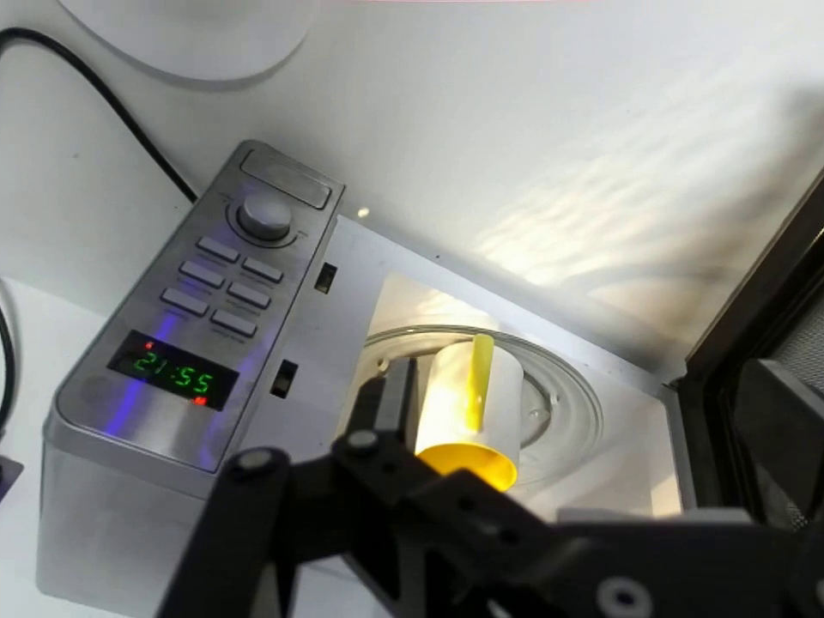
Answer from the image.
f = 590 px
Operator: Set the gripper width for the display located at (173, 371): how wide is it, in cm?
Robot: 2.3 centimetres
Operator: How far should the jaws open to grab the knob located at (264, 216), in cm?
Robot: 3.2 centimetres
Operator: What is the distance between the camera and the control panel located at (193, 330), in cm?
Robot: 30.6 centimetres
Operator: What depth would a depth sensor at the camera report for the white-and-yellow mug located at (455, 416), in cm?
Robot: 43.5 centimetres
